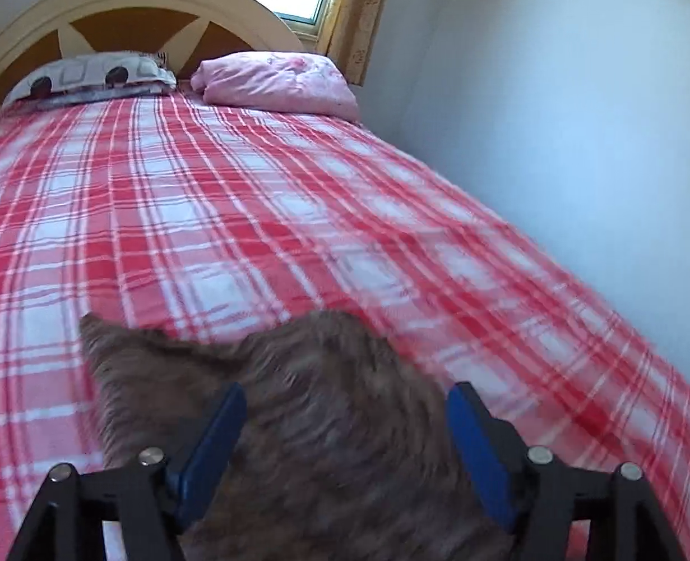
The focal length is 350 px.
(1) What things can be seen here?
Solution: Bed, checked bedspread, two pillows, headboard, brown fabric, curtain, window, wall, gripper fingers
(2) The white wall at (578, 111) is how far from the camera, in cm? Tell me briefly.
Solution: Roughly 103.2 centimeters.
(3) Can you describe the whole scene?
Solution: This is a bedroom with a bed covered in a checked spread, with two pillows by a rounded headboard. A soft brown piece of fabric is in the foreground between two gripper fingers with blue pads. A pale wall runs along the right, and part of a window and a curtain show at the top.
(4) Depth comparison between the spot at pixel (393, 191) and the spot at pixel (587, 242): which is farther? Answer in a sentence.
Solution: The farther one is the spot at pixel (587, 242).
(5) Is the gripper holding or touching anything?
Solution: Its open fingers are on either side of a soft brown fabric item, but it isn't clear whether they are touching it.
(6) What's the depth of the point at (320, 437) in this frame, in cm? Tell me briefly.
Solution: Approximately 17.9 centimeters.
